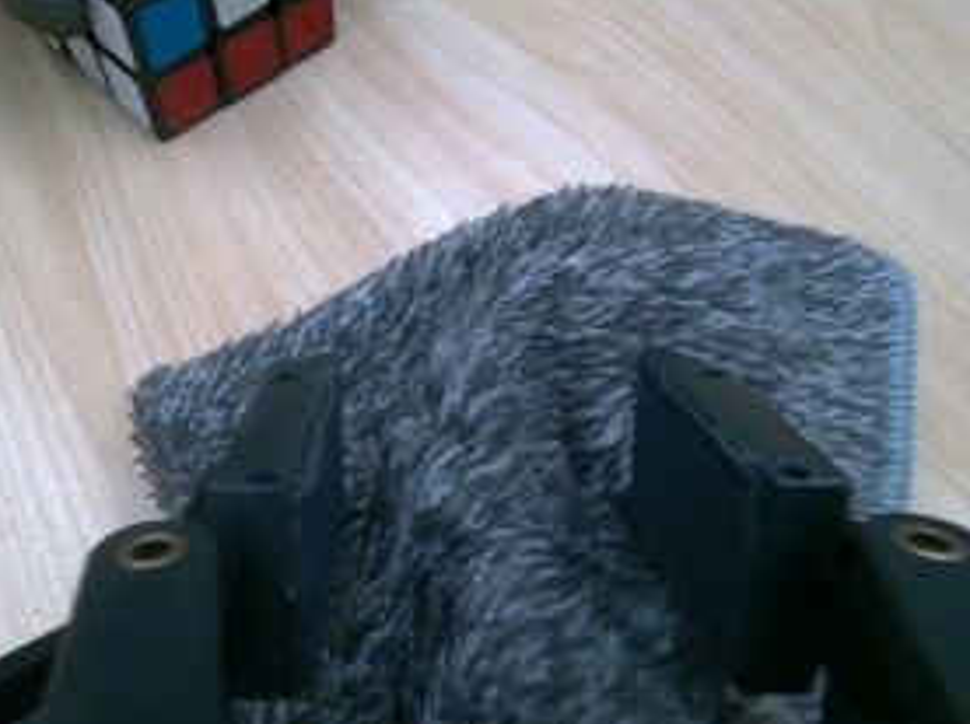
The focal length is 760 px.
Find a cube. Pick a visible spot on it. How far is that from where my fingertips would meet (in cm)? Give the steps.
Where the fingertips would meet: pixel (485, 414), depth: about 11.2 cm
Cube: pixel (208, 5), depth: about 16.4 cm
Ahead = object depth - fingertip depth = 16.4 - 11.2 = 5.2 cm
Right of the fingertips: about -5.6 cm
Down from the fingertips: about -8.5 cm
Straight-line distance = sqrt(ahead^2 + right^2 + down^2) = sqrt(5.2^2 + (-5.6)^2 + (-8.5)^2) = 11.4 cm
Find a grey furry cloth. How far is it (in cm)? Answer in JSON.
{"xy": [513, 662], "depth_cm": 10.4}
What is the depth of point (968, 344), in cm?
16.5
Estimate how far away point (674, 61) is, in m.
0.204
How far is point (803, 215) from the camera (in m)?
0.180
